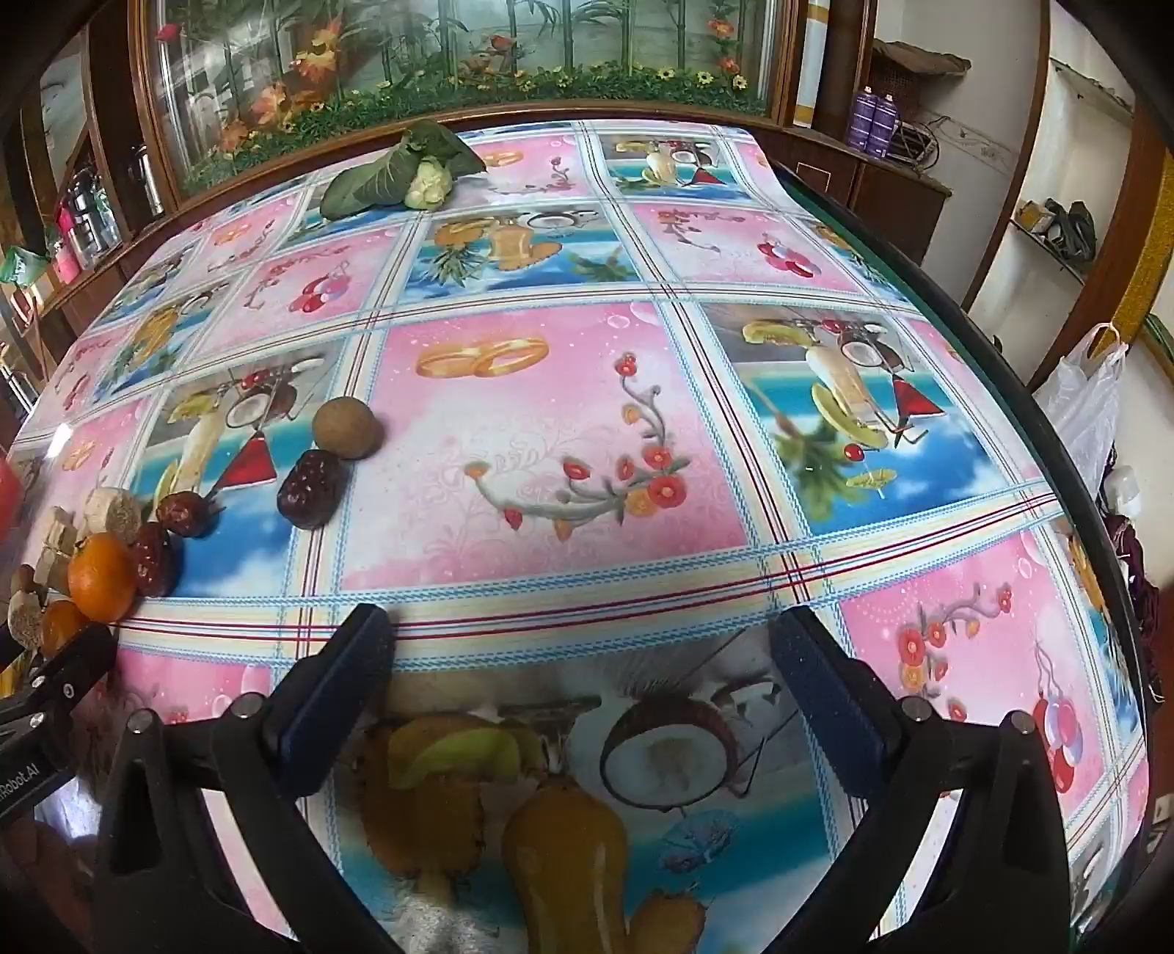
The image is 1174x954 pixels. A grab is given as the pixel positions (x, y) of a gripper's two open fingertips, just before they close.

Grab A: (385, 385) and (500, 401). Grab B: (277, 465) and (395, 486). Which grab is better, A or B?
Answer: B

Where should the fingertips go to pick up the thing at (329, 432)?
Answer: [[289, 467], [387, 478]]

